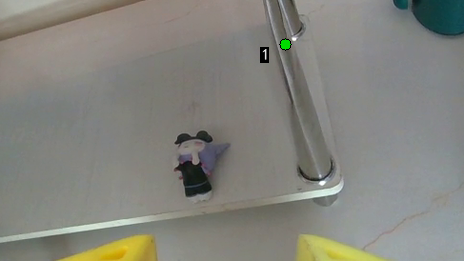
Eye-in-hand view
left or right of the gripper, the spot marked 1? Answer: Right
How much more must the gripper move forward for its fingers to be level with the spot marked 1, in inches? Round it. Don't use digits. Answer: Four inches
